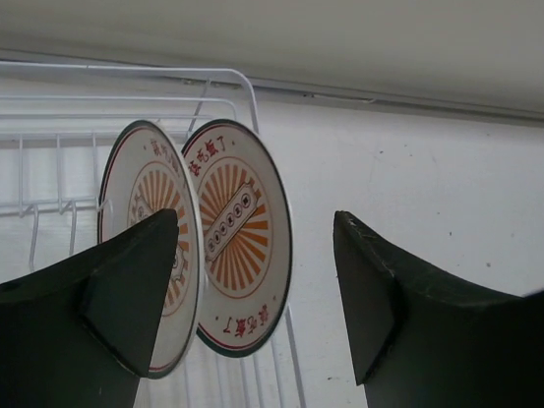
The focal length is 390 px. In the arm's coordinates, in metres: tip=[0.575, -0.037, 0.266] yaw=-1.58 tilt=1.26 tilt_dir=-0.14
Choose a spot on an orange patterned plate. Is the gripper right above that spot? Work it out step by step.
Orange patterned plate: at (245, 211)
Where the gripper would land: (204, 249)
Offset right in the image ≈ 0.042 m
Offset up in the image ≈ 0.038 m
Image right, in the arm's axes = (cos(yaw), sin(yaw)) = (cos(-1.58), sin(-1.58)) = (-0.009, -1.000)
Image up, in the arm's axes = (-sin(yaw), cos(yaw)) = (1.000, -0.009)
Move = offset right · image right + offset up · image up = 0.042 · (-0.009, -1.000) + 0.038 · (1.000, -0.009) = (0.038, -0.042) m
Goal = tip + move = (0.575, -0.037) + (0.038, -0.042) = (0.613, -0.079) m
Length of the move = √(0.038² + (-0.042)²) = 0.057 m
Lined up (within 0.02 m)? 0.057 ≥ 0.02, so no
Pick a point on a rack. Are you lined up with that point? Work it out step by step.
Rack: at (34, 149)
Where the gripper would land: (204, 249)
Offset right in the image ≈ -0.127 m
Offset up in the image ≈ 0.110 m
Image right, in the arm's axes = (cos(yaw), sin(yaw)) = (cos(-1.58), sin(-1.58)) = (-0.009, -1.000)
Image up, in the arm's axes = (-sin(yaw), cos(yaw)) = (1.000, -0.009)
Move = offset right · image right + offset up · image up = -0.127 · (-0.009, -1.000) + 0.110 · (1.000, -0.009) = (0.111, 0.126) m
Goal = tip + move = (0.575, -0.037) + (0.111, 0.126) = (0.686, 0.089) m
Length of the move = √(0.111² + 0.126²) = 0.168 m
Lined up (within 0.02 m)? 0.168 ≥ 0.02, so no
